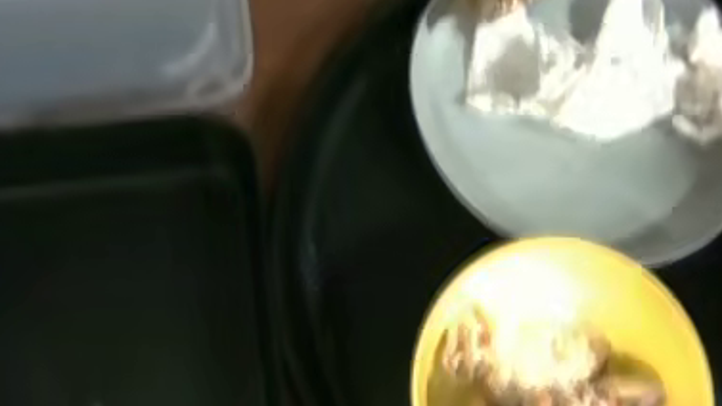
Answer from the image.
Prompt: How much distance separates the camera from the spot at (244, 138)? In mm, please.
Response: 284

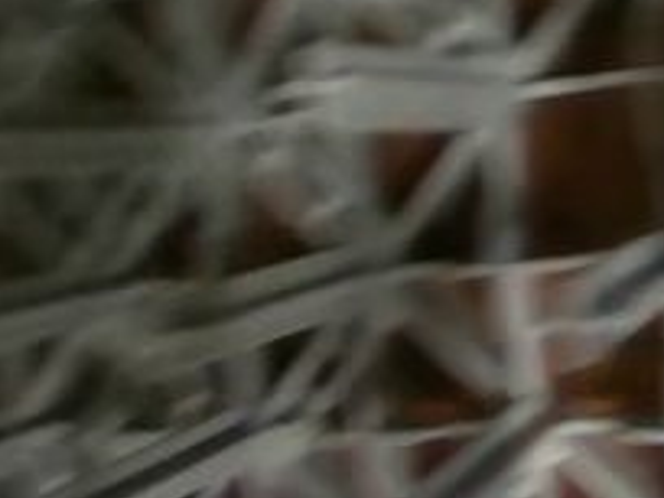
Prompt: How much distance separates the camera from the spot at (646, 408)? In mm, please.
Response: 226

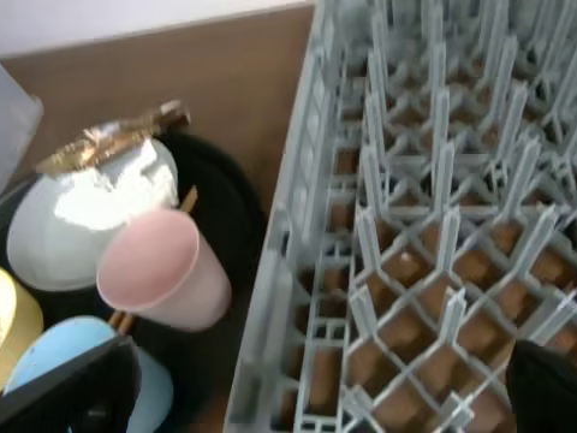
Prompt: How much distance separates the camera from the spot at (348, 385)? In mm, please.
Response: 280

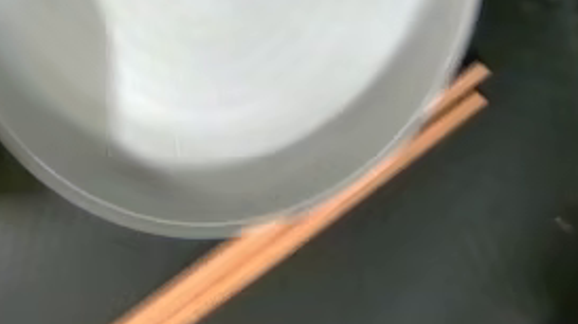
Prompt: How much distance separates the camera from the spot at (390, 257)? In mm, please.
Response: 251

